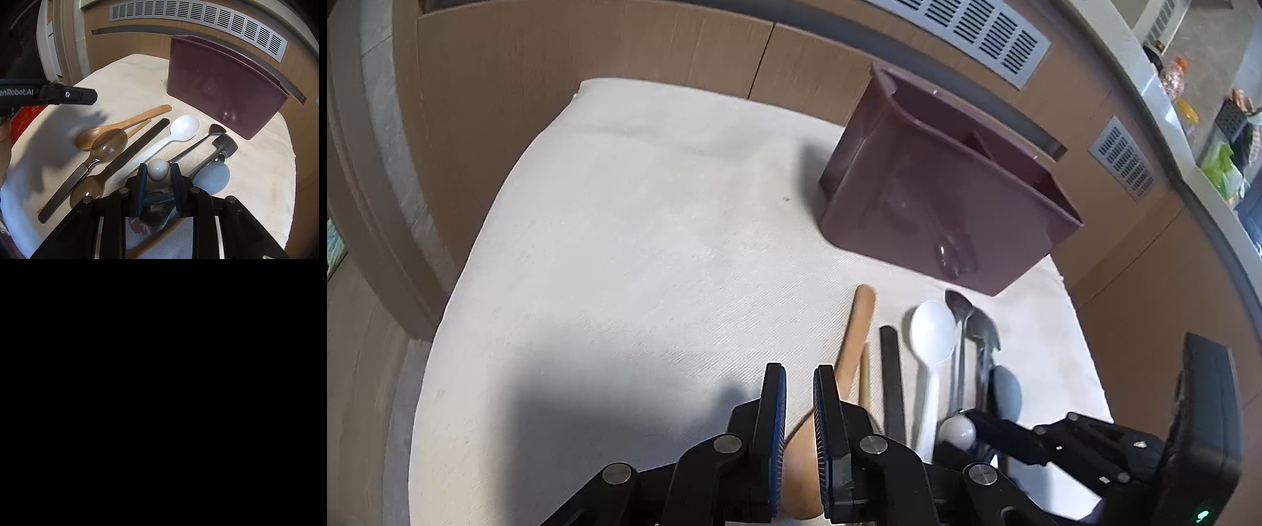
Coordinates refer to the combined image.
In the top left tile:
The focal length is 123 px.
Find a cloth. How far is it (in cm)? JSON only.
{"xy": [249, 179], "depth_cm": 12.1}
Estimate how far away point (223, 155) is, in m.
0.142
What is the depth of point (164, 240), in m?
0.082
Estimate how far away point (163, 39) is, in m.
0.292
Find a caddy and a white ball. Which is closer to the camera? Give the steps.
Caddy: at (223, 89), depth: about 14.0 cm
White ball: at (159, 169), depth: about 11.7 cm
Compare the depths: 11.7 < 14.0
Answer: white ball
